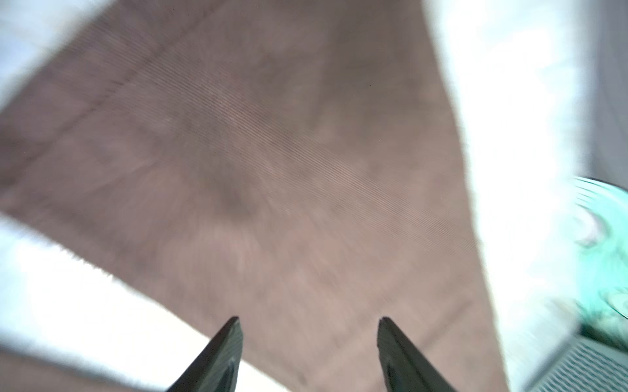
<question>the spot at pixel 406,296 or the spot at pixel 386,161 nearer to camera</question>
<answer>The spot at pixel 386,161.</answer>
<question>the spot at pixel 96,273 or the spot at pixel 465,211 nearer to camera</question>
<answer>The spot at pixel 96,273.</answer>
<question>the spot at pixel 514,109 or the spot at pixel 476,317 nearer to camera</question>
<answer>The spot at pixel 514,109.</answer>
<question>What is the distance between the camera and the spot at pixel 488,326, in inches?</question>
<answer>11.8 inches.</answer>
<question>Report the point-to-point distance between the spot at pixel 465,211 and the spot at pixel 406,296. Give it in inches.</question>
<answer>3.6 inches.</answer>
